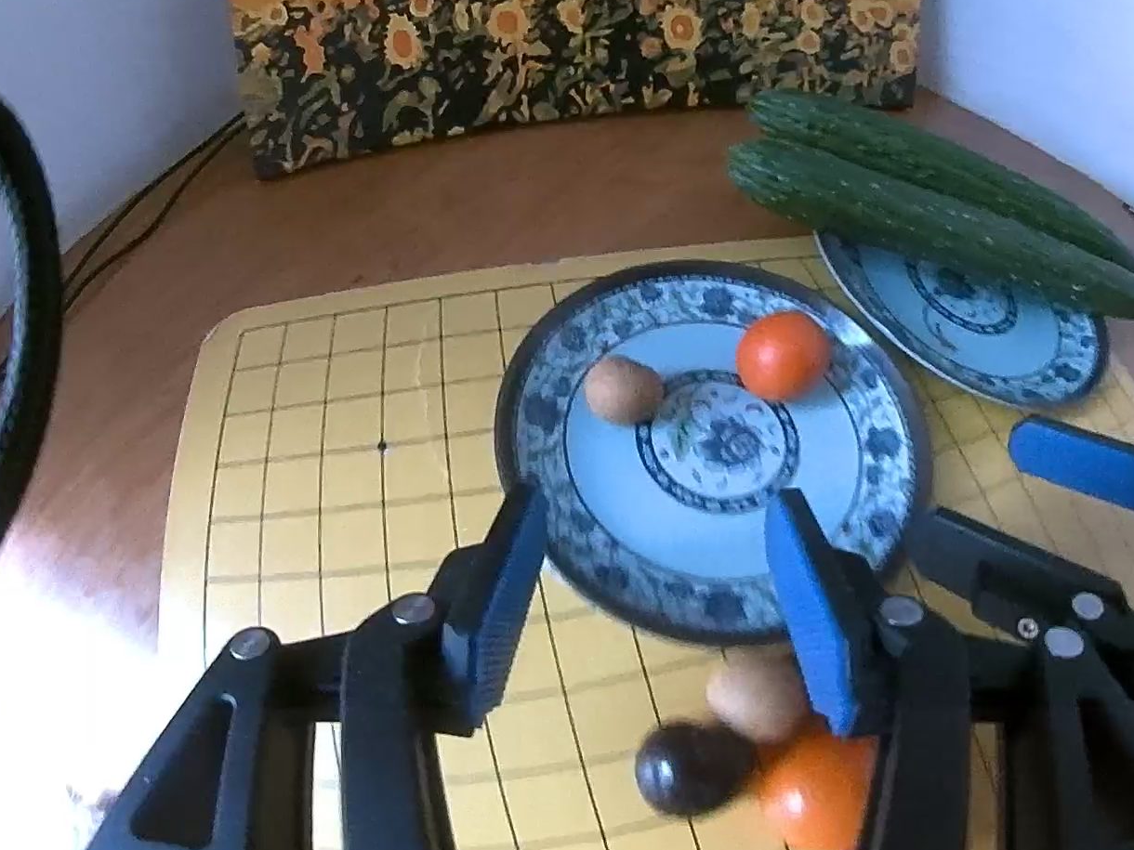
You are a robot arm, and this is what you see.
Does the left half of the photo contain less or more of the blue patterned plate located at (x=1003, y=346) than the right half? Less
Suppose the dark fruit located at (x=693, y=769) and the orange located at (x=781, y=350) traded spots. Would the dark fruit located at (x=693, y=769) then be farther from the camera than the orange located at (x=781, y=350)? Yes
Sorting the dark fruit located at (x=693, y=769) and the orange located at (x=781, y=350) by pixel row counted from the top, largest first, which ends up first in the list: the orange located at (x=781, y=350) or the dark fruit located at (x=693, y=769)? The dark fruit
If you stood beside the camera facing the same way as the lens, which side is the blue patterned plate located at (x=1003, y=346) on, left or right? Right
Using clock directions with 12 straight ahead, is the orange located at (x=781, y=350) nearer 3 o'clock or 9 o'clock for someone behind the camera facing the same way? 3 o'clock
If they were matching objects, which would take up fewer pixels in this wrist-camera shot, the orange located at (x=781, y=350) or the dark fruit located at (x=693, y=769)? The orange
